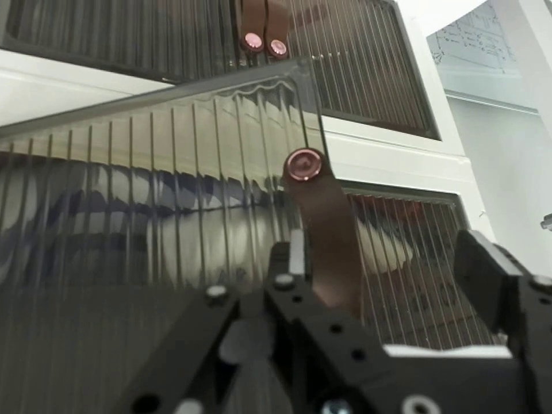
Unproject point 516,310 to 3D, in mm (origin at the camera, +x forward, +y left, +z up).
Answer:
(121, -71, -31)

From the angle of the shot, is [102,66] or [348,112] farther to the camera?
[348,112]

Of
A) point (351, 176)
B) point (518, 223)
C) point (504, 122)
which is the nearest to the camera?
point (351, 176)

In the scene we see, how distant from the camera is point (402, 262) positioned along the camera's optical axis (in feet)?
1.16

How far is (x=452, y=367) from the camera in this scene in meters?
0.09

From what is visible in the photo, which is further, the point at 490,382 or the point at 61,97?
the point at 61,97

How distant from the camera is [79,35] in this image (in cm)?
30.7

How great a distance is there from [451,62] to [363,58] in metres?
0.78

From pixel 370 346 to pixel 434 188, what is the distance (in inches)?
13.39

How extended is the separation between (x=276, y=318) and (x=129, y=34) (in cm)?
28.6

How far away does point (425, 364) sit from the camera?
0.289ft

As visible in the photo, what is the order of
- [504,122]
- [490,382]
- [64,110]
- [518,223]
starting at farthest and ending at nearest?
[504,122]
[518,223]
[64,110]
[490,382]

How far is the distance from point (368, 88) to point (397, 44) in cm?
9.3

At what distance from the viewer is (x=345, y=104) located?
15.58 inches

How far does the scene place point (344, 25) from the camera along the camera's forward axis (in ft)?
1.46

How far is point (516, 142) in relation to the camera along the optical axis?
1102 millimetres

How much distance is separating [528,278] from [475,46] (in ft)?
4.02

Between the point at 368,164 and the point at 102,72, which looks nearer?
the point at 102,72

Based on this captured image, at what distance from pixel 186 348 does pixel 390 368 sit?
4.5 centimetres

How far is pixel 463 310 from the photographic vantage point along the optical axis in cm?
35.4

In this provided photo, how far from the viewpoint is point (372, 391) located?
0.242ft

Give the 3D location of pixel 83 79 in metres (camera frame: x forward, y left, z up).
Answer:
(0.291, 0.128, 0.085)

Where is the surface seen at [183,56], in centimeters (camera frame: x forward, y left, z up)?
(33.8, 7.2, 11.8)
